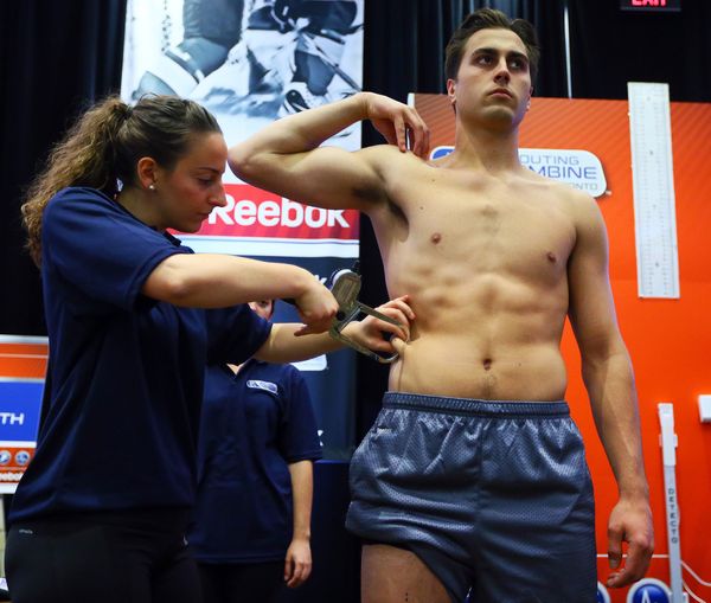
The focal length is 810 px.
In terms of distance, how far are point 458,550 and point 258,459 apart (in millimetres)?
1195

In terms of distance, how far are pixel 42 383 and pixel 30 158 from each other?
52.2 inches

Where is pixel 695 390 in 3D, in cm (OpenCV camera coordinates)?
(138, 36, 329)

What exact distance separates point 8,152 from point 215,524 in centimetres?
252

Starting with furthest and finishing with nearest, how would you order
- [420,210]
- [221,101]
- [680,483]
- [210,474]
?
[221,101], [680,483], [210,474], [420,210]

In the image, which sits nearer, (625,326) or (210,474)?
(210,474)

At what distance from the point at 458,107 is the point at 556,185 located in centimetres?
31

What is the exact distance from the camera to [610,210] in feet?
11.3

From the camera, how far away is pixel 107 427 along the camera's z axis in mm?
1256

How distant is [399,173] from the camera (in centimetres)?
184

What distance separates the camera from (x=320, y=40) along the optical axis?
13.2 feet

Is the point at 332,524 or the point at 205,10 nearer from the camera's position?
the point at 332,524

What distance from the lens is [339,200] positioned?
188cm

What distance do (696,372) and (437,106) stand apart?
154 cm

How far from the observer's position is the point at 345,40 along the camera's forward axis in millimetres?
4031

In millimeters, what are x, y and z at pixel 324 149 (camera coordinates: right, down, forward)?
(-73, -353, 1886)

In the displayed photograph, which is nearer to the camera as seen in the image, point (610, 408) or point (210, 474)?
point (610, 408)

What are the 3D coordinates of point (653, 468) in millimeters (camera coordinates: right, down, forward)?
(1180, 662, 3209)

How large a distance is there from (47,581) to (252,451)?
1417 mm

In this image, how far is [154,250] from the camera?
1.26 m

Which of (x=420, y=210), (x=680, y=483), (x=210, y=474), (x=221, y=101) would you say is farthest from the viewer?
(x=221, y=101)

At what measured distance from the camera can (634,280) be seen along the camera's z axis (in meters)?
3.38

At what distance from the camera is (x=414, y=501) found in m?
1.55
